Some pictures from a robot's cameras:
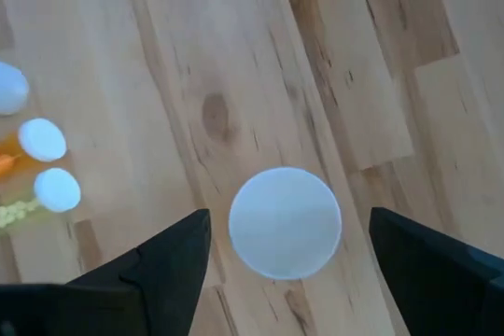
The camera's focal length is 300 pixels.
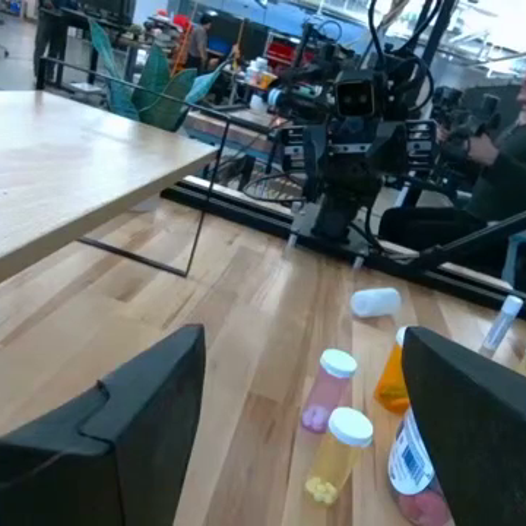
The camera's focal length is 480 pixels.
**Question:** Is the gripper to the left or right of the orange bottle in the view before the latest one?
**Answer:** right

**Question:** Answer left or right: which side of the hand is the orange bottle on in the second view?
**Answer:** right

